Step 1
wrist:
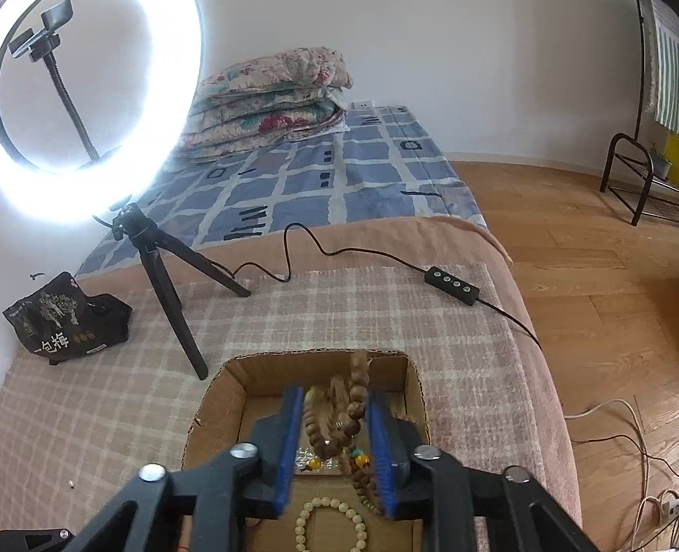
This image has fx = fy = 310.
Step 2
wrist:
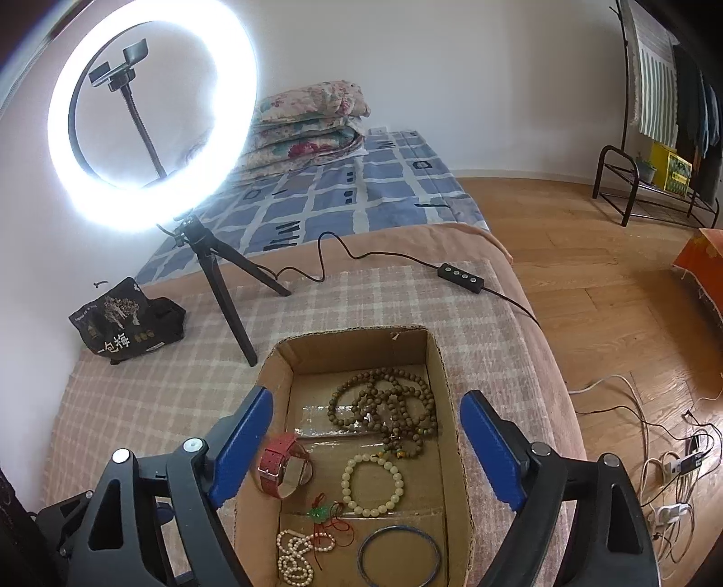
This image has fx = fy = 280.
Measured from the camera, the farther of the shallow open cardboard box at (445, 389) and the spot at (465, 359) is the spot at (465, 359).
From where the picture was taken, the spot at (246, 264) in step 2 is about 0.353 metres away.
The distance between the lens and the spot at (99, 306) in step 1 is 0.333 metres.
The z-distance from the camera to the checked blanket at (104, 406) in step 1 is 0.285 metres.
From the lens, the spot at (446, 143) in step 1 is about 1.381 metres away.
